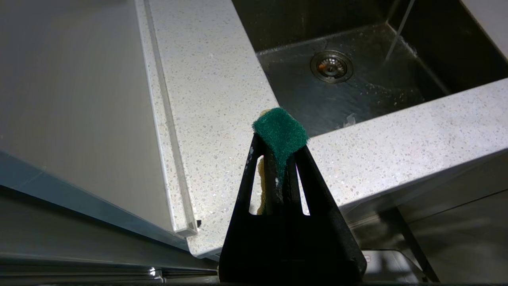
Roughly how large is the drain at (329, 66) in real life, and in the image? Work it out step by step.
True span ≈ 11.8 cm
Opposite edges: (310, 66), (352, 66)
Span in pixels = 352 − 310 = 42 px
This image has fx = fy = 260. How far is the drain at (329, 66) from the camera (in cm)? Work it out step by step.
Depth = focal length × true span ÷ span in pixels = 260 × 11.8 ÷ 42 = 73.0 cm
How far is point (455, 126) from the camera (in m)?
0.352
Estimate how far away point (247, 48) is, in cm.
44.4
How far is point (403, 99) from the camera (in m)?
0.662
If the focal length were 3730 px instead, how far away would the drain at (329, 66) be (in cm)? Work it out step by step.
Depth = focal length × true span ÷ span in pixels = 3730 × 11.8 ÷ 42 = 1048.0 cm
